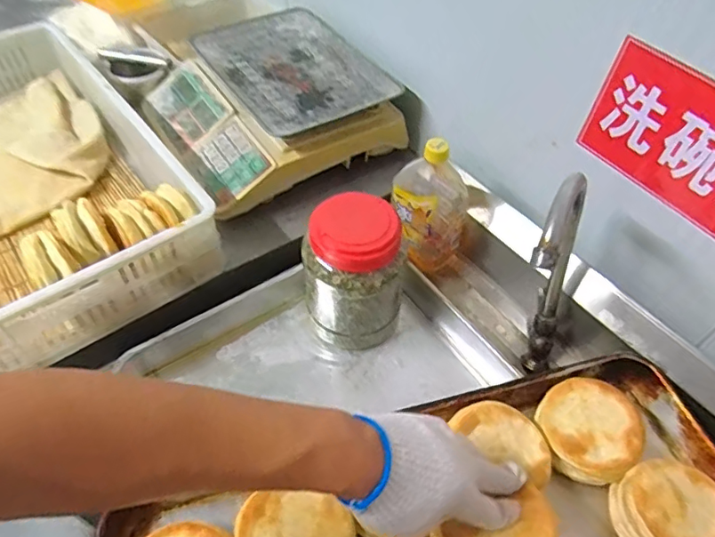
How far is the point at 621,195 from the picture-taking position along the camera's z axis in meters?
0.690

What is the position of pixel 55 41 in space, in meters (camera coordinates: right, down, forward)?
(-0.585, -0.440, 1.031)

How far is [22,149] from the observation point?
0.875 m

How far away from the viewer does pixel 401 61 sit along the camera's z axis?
48.79 inches

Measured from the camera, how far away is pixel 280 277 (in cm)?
74.7

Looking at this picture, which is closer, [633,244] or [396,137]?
[633,244]

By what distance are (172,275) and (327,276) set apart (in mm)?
219

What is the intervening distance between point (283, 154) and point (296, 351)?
30.3cm

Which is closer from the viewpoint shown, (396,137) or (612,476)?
(612,476)

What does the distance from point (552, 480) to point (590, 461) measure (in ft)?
0.147

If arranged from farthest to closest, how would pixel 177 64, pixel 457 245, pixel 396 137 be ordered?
pixel 177 64 > pixel 396 137 > pixel 457 245

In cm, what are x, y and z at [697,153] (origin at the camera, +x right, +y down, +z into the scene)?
(36.4, -12.3, 56.9)

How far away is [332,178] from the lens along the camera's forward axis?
2.962 ft

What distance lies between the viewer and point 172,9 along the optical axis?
1.295 m

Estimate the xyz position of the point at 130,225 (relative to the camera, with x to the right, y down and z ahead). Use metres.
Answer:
(-0.291, -0.055, 0.681)

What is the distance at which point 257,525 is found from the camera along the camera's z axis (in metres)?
0.487

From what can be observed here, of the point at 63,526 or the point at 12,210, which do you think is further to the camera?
the point at 63,526

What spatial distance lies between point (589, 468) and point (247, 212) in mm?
576

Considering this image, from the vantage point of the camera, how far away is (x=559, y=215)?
1.664 feet

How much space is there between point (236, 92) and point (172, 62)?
21.9cm

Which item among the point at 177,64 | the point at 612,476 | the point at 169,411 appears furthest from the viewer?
the point at 177,64

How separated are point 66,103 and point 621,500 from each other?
1072 millimetres

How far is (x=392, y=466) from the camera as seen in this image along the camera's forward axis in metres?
0.373
